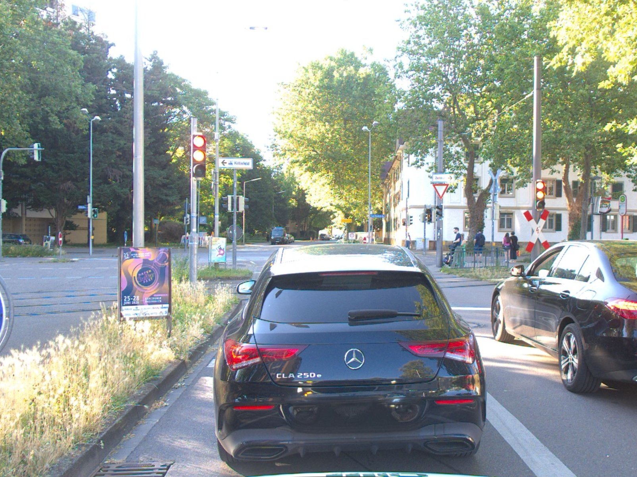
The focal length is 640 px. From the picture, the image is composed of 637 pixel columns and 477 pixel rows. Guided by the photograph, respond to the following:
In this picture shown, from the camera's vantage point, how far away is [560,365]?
685cm

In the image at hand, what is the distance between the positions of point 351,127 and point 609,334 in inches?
2410

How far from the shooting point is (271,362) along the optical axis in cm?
363

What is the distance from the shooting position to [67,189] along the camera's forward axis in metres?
53.5

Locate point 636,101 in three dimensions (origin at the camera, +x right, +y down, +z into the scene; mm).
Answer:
(17532, -7215, 34785)

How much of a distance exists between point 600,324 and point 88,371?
458 centimetres

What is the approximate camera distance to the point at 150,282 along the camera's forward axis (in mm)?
8359

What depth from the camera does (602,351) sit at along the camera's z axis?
562cm

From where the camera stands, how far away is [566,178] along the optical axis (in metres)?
47.8

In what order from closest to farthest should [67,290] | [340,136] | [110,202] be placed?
[67,290]
[110,202]
[340,136]

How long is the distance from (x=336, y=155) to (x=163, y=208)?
17.1m

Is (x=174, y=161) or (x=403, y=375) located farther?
(x=174, y=161)

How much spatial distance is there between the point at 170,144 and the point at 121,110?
233 inches

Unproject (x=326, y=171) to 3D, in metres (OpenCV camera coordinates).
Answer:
(0.96, -7.64, 76.51)

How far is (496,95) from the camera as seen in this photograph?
118 ft

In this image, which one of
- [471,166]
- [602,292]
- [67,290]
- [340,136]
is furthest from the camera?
[340,136]

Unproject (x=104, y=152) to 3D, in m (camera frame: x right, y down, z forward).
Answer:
(-18.06, -6.99, 55.13)

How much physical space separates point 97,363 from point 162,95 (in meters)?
58.6

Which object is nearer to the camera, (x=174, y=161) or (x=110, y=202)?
(x=110, y=202)

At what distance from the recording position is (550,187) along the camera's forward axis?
59.3 m

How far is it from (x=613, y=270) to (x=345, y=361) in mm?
3447

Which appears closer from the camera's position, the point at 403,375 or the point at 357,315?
the point at 403,375

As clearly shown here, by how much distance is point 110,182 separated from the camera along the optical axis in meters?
58.0
